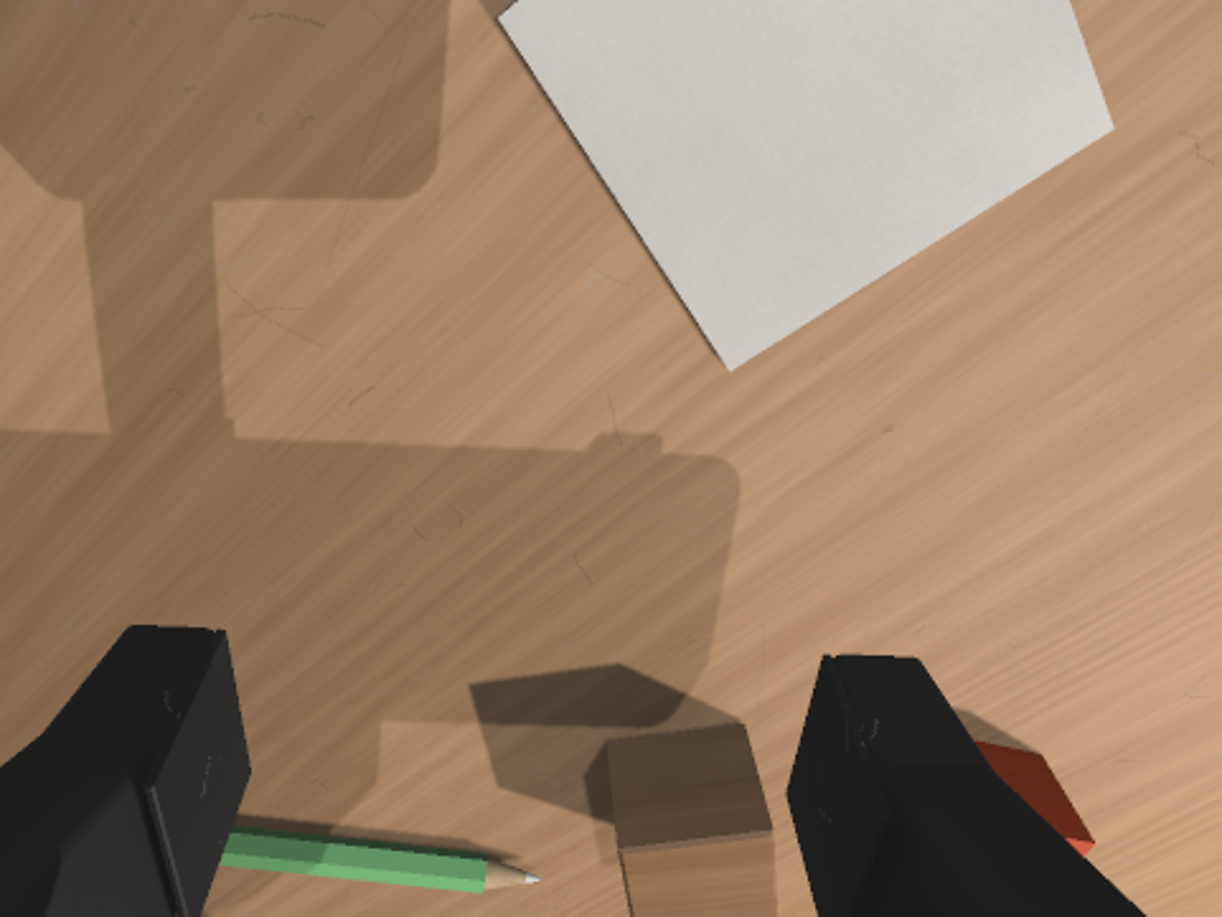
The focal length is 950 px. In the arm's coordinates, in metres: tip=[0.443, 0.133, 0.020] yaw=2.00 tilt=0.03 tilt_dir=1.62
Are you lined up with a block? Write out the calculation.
Block: at (692, 831)
Spot straight below the gripper: (521, 365)
Gap right in the picture: about 0.040 m
Gap up in the picture: about -0.097 m
Picture right, in the arm's axes = (cos(yaw), sin(yaw)) = (cos(2.00), sin(2.00)) = (-0.416, 0.909)
Picture up, in the arm's axes = (-sin(yaw), cos(yaw)) = (-0.909, -0.416)
Move = gap right * picture right + gap up * picture up = 0.040 * (-0.416, 0.909) + (-0.097) * (-0.909, -0.416) = (0.072, 0.077) m
Target = tip + move = (0.443, 0.133) + (0.072, 0.077) = (0.515, 0.210) m
Length of the move = sqrt(0.072^2 + 0.077^2) = 0.105 m
Lined up (within 0.02 m)? 0.105 >= 0.02, so no
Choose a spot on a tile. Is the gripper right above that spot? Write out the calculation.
Tile: at (806, 107)
Spot straight below the gripper: (521, 365)
Gap right in the picture: about 0.044 m
Gap up in the picture: about 0.047 m
Picture right, in the arm's axes = (cos(yaw), sin(yaw)) = (cos(2.00), sin(2.00)) = (-0.416, 0.909)
Picture up, in the arm's axes = (-sin(yaw), cos(yaw)) = (-0.909, -0.416)
Move = gap right * picture right + gap up * picture up = 0.044 * (-0.416, 0.909) + 0.047 * (-0.909, -0.416) = (-0.061, 0.020) m
Target = tip + move = (0.443, 0.133) + (-0.061, 0.020) = (0.382, 0.153) m
Length of the move = sqrt((-0.061)^2 + 0.020^2) = 0.064 m
Lined up (within 0.02 m)? 0.064 >= 0.02, so no
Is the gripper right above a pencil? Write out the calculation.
Pencil: at (367, 859)
Spot straight below the gripper: (521, 365)
Gap right in the picture: about -0.037 m
Gap up in the picture: about -0.138 m
Picture right, in the arm's axes = (cos(yaw), sin(yaw)) = (cos(2.00), sin(2.00)) = (-0.416, 0.909)
Picture up, in the arm's axes = (-sin(yaw), cos(yaw)) = (-0.909, -0.416)
Move = gap right * picture right + gap up * picture up = -0.037 * (-0.416, 0.909) + (-0.138) * (-0.909, -0.416) = (0.141, 0.024) m
Target = tip + move = (0.443, 0.133) + (0.141, 0.024) = (0.584, 0.157) m
Length of the move = sqrt(0.141^2 + 0.024^2) = 0.143 m
Lined up (within 0.02 m)? 0.143 >= 0.02, so no
